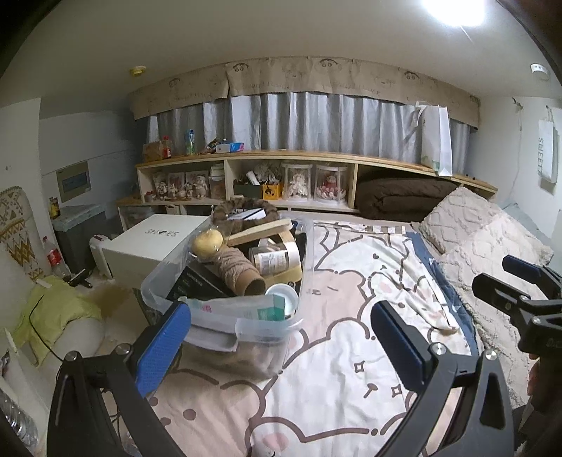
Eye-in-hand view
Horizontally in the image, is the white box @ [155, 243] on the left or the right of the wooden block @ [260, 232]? left
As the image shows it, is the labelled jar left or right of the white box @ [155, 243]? right
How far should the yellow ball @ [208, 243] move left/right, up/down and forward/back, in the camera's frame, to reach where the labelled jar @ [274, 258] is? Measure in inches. right 4.5 inches; down 1.0 inches; back 0.4 inches
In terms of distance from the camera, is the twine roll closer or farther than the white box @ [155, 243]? closer
